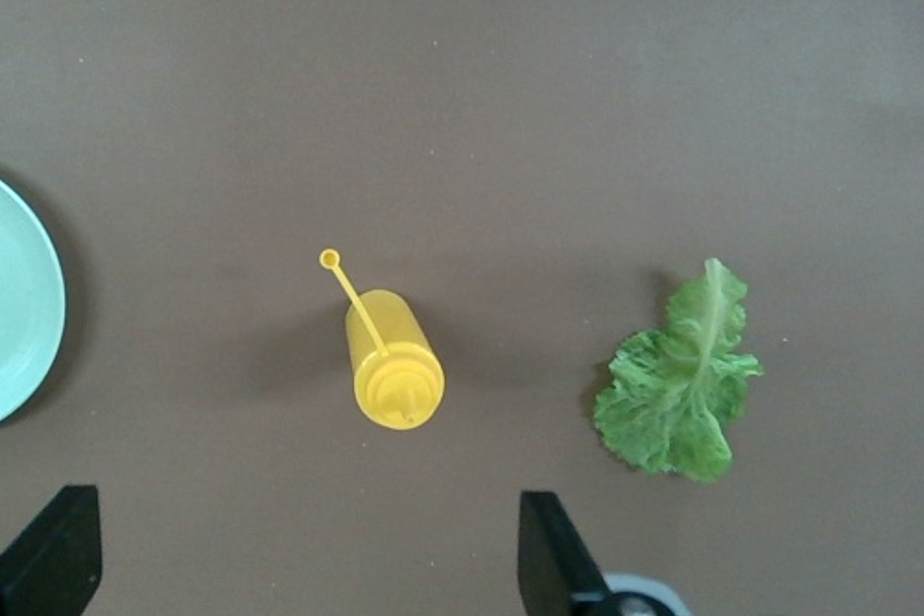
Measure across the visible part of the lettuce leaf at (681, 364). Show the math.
Actual size ≈ 10.0 cm
Opposite edges: (621, 344), (745, 387)
Apparent size = √((745 − 621)² + (387 − 344)²) = 131 px
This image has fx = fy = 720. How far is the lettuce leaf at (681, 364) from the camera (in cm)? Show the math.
Distance from the camera = focal length × actual size ÷ apparent size = 720 × 10.0 ÷ 131 = 55.0 cm
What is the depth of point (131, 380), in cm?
50.7
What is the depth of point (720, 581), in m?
0.561
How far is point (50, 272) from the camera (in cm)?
47.9
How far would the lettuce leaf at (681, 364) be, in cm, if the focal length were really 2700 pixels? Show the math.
Distance from the camera = focal length × actual size ÷ apparent size = 2700 × 10.0 ÷ 131 = 206.1 cm
